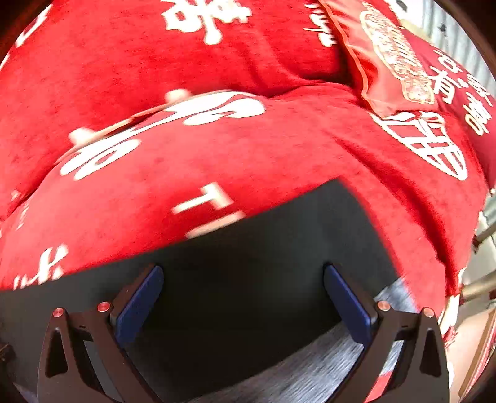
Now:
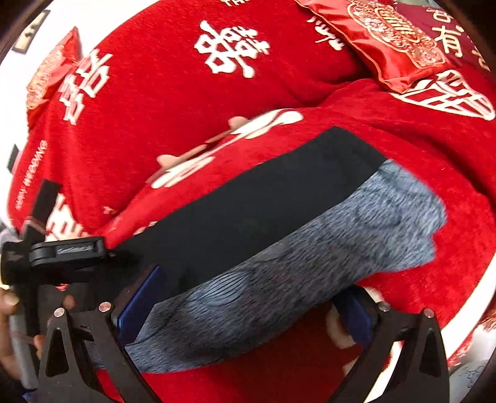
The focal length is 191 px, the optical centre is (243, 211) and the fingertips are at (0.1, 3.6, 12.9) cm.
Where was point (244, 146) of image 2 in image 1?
[182, 136]
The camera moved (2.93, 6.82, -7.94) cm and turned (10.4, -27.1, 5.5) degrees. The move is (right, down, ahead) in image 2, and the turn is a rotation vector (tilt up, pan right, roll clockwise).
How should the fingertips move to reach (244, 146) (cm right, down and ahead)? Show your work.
In image 1: (182, 136)
Lens distortion: small
Corrected for the turn = (182, 136) rotated by (-10.4, 27.1, -5.5) degrees = (271, 178)
Disparity in y = 178 - 146 = 32 px
Pixels from centre = 178 - 211 = -33 px
Depth = (focal length · move down - pixels from centre · move ahead) / disparity = (191 · 6.82 - (-33) · (-7.94)) / 32 = (1302.62 - 262.02) / 32 = 1040.6 / 32 = 32.5 cm
Right of the camera ≈ 0.2 cm
Down from the camera ≈ -11.5 cm
From the fingertips = (right, down, depth) - fingertips = (0.2, -11.5, 32.5) - (0.1, 3.6, 12.9) = (0.1, -15.1, 19.6) cm
If I closed now, would that point be between the fingertips? no
